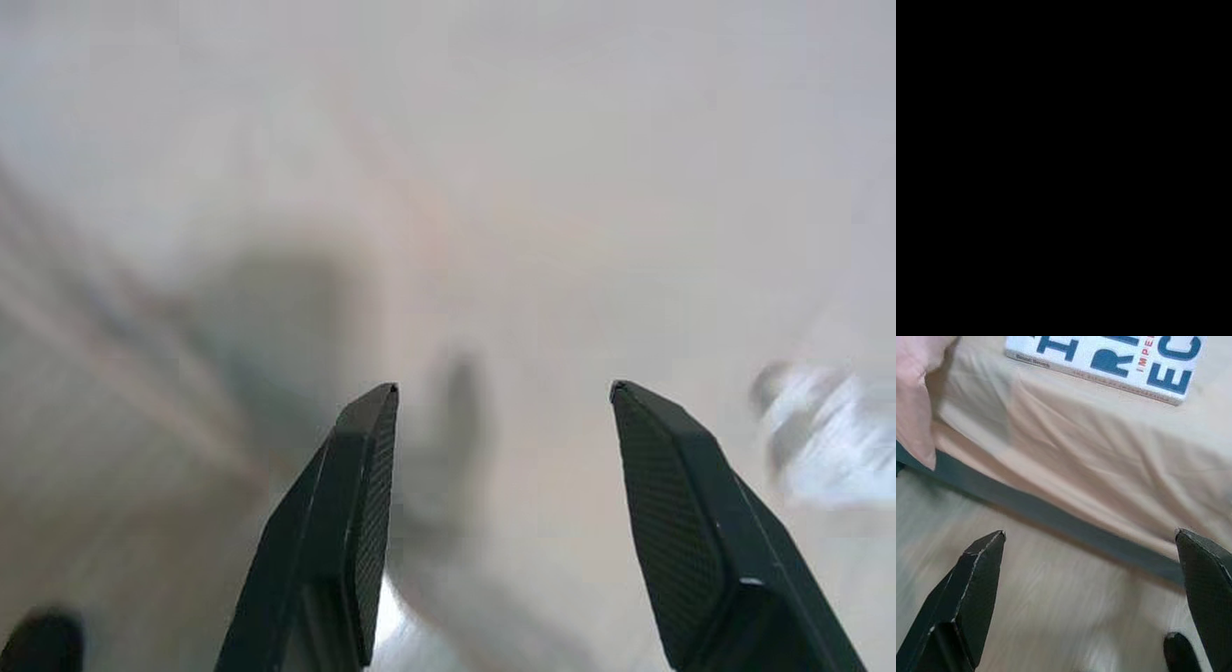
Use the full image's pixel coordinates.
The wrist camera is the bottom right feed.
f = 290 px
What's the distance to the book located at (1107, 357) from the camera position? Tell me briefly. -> 29.8 cm from the camera.
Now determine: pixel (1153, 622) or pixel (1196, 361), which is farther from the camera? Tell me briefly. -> I'd go with pixel (1153, 622).
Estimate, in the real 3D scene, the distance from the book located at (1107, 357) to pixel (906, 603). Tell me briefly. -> 66.8 cm or so.
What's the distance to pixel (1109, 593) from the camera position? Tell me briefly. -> Pixel (1109, 593) sits about 68.6 cm away.
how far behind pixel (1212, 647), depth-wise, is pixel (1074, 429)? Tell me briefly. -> by 22.7 cm
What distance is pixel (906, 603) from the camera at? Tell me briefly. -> About 64.6 cm.
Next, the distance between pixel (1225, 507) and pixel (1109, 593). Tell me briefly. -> My estimate is 43.6 cm.
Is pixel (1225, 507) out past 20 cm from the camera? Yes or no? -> yes
